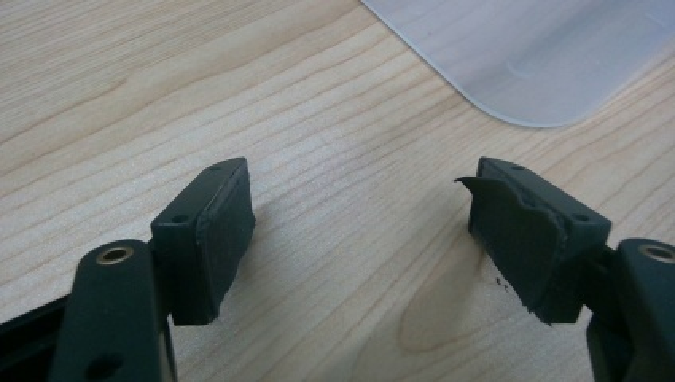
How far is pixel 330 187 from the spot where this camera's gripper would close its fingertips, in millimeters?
13

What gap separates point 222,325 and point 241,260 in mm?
19

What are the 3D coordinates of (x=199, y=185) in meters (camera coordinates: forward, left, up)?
(0.082, 0.033, 0.001)

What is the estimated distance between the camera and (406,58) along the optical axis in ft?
0.449

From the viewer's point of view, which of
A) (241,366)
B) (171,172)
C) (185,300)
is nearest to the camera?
(185,300)

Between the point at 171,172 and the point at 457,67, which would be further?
the point at 457,67

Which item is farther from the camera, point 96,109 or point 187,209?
point 96,109

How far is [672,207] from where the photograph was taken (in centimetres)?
11.2

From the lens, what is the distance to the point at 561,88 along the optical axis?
0.131 metres

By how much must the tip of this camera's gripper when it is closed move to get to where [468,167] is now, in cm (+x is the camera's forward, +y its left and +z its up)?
(0.6, -3.5, 1.0)

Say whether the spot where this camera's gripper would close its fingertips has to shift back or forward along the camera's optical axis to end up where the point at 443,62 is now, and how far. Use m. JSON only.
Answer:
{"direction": "forward", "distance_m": 0.024}

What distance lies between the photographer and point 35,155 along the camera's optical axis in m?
0.116

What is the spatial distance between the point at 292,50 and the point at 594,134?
0.117m

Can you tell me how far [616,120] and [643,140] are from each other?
1.1 centimetres

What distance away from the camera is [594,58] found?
138 mm

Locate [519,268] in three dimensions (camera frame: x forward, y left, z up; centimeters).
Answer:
(7.8, -4.1, -1.7)

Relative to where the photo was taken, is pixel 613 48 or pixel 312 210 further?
pixel 613 48

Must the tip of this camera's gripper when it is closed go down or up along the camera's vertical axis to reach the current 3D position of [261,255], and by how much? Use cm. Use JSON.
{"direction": "down", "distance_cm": 1.7}

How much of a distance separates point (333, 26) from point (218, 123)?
0.064 metres

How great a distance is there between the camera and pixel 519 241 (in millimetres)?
77

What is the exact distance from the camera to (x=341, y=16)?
5.74 inches

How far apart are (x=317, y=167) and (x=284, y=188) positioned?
0.013m

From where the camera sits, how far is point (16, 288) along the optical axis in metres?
0.098

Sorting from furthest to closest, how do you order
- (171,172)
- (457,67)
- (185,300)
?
1. (457,67)
2. (171,172)
3. (185,300)

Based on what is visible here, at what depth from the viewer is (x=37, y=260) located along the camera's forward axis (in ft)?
0.333

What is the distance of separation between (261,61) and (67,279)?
9.7cm

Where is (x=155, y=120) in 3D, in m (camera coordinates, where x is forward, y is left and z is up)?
(0.123, 0.065, 0.025)
